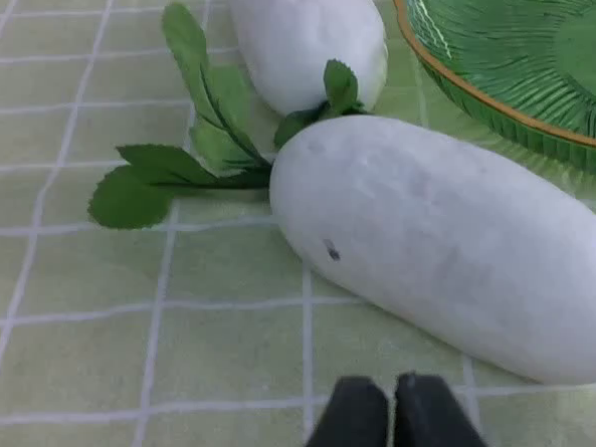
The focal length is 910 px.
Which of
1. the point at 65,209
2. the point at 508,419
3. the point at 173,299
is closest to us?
the point at 508,419

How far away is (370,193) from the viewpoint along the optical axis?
262 mm

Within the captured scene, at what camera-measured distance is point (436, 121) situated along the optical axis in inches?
14.28

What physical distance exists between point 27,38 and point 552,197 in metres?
0.281

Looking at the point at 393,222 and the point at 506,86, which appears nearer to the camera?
the point at 393,222

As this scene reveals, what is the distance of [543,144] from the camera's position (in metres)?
0.307

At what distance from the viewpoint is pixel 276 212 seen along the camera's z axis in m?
0.292

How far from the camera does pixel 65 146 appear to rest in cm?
37.1

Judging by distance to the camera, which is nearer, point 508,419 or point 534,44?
point 508,419

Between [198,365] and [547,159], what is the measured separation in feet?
0.491

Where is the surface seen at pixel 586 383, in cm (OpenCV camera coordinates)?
(8.0, 4.4, 24.7)

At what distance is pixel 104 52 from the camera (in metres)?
0.421

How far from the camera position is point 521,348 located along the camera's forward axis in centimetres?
24.3

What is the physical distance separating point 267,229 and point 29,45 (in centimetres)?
17.5

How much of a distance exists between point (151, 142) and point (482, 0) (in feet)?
0.548

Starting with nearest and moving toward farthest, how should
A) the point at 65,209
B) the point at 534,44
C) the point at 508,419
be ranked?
the point at 508,419 < the point at 65,209 < the point at 534,44

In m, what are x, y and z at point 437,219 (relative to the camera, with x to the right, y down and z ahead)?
(0.039, -0.001, 0.252)

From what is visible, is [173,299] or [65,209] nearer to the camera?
[173,299]

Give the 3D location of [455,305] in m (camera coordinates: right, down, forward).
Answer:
(0.044, 0.023, 0.251)

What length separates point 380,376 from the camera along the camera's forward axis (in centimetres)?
27.2

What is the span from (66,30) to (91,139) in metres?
0.091

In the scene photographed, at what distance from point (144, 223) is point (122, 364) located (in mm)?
64

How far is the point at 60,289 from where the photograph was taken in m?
0.312
